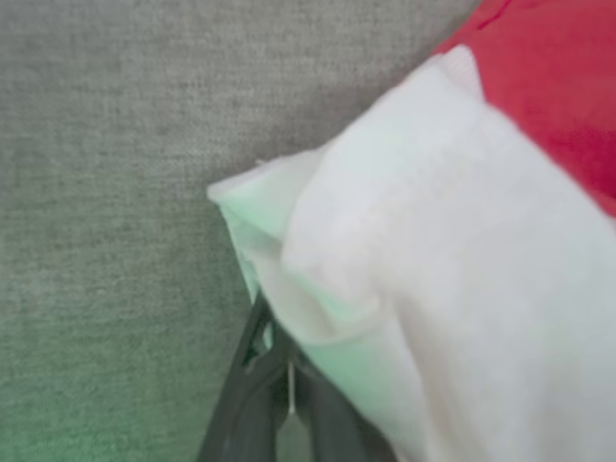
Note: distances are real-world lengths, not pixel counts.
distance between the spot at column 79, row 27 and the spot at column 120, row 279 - 54 millimetres
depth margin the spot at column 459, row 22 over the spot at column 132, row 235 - 21 millimetres
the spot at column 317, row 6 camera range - 101 millimetres
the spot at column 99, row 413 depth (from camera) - 87 millimetres
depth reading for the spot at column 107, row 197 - 87 millimetres
